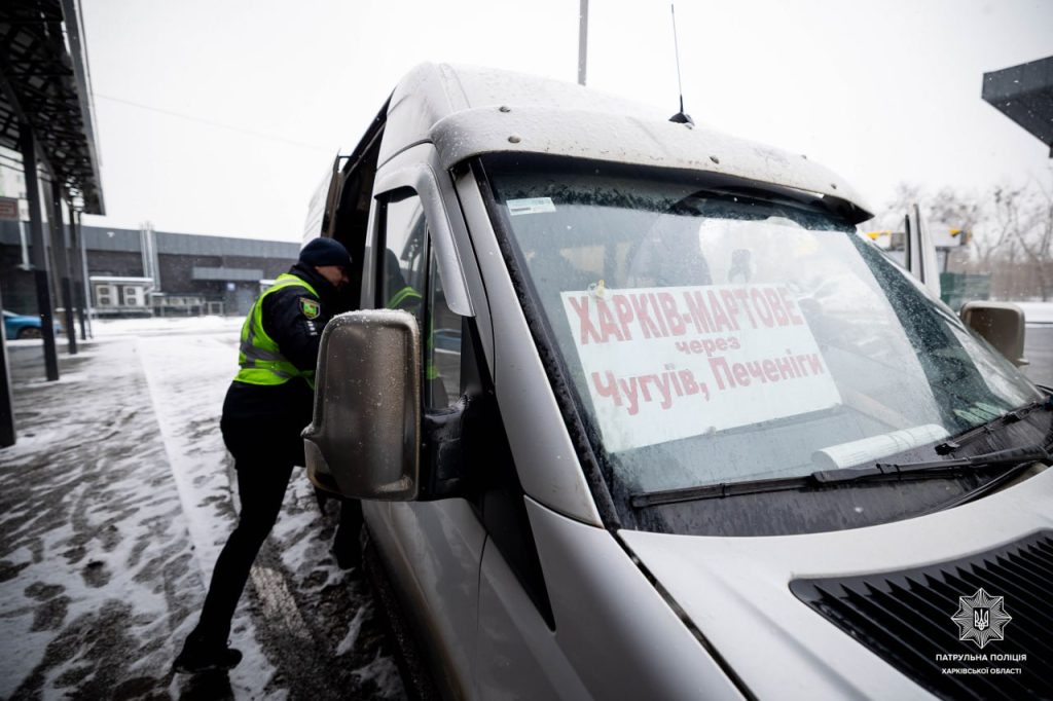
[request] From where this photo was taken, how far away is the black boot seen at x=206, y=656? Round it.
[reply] About 2.3 m from the camera.
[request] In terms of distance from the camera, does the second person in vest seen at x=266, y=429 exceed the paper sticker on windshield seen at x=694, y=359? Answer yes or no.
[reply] Yes.
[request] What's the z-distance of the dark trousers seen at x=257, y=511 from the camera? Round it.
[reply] 2.3 m, roughly.
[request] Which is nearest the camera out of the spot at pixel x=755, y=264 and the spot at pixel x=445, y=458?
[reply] It's the spot at pixel x=445, y=458.
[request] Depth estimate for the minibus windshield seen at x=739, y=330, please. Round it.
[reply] Maybe 1.5 m.
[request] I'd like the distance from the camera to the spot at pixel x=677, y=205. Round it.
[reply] About 1.6 m from the camera.
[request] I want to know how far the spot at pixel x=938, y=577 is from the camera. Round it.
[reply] 1.2 m.
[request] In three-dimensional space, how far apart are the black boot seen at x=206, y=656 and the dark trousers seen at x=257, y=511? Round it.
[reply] About 0.6 m apart.
